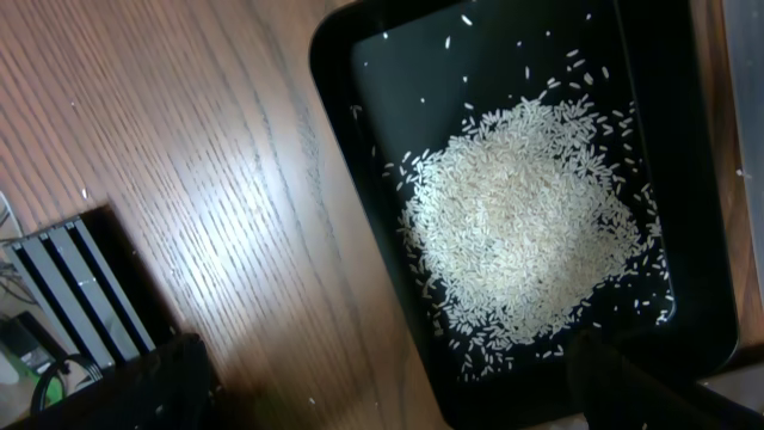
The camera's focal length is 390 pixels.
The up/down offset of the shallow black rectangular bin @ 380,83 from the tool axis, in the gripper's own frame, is 4 cm up.
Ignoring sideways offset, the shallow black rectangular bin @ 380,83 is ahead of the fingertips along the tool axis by 17 cm.
